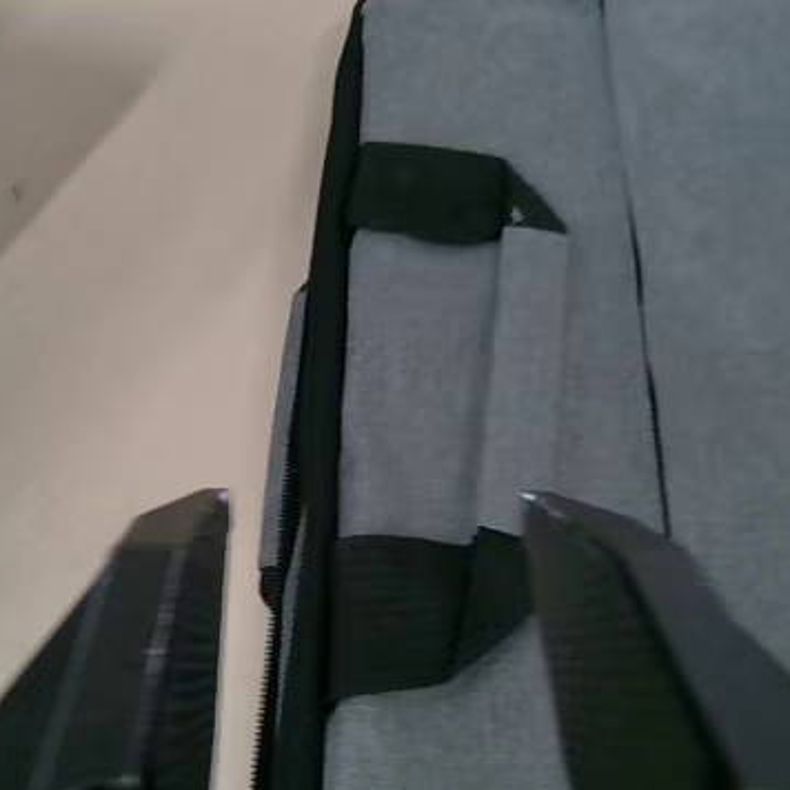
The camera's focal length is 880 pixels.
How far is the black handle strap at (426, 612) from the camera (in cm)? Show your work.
Real size: about 3.3 cm
Edge pixels: (423, 541), (430, 685)
Size in the image = sqrt((430 - 423)^2 + (685 - 541)^2) = 144 px
Depth = focal length * real size / size in the image = 880 * 3.3 / 144 = 20.2 cm
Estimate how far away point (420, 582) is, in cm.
20.2
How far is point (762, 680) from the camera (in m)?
0.065
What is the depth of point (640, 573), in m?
0.076
